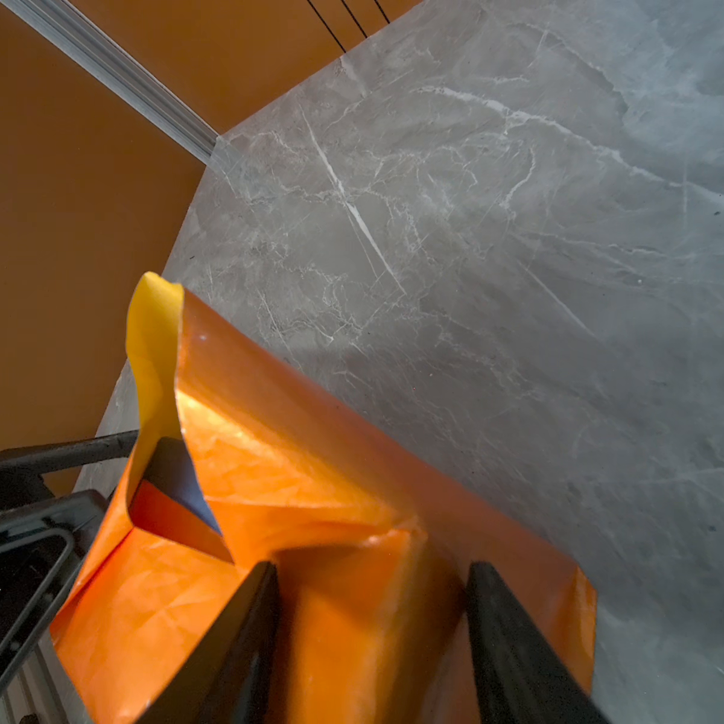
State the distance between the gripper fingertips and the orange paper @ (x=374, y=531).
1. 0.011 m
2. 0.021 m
2.
